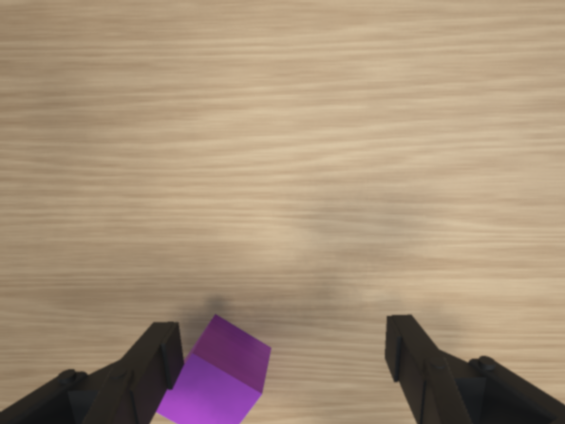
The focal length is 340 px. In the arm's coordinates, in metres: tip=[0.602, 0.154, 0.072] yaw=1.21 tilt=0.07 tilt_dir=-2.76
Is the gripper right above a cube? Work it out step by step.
Cube: at (217, 382)
Spot straight below the gripper: (291, 291)
Gap right in the picture ≈ -0.032 m
Gap up in the picture ≈ -0.028 m
Picture right, in the arm's axes = (cos(yaw), sin(yaw)) = (cos(1.21), sin(1.21)) = (0.353, 0.936)
Picture up, in the arm's axes = (-sin(yaw), cos(yaw)) = (-0.936, 0.353)
Move = gap right · picture right + gap up · picture up = -0.032 · (0.353, 0.936) + (-0.028) · (-0.936, 0.353) = (0.015, -0.040) m
Goal = tip + move = (0.602, 0.154) + (0.015, -0.040) = (0.617, 0.114) m
Length of the move = √(0.015² + (-0.040)²) = 0.043 m
Lined up (within 0.02 m)? 0.043 ≥ 0.02, so no
